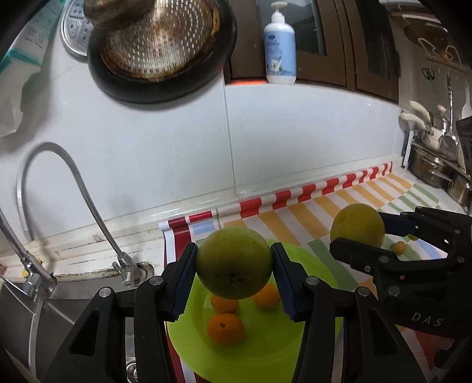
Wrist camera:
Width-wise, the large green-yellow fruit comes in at 0.046 m.
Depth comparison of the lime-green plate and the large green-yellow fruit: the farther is the lime-green plate.
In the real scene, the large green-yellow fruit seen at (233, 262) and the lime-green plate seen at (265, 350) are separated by 0.150 m, point to point.
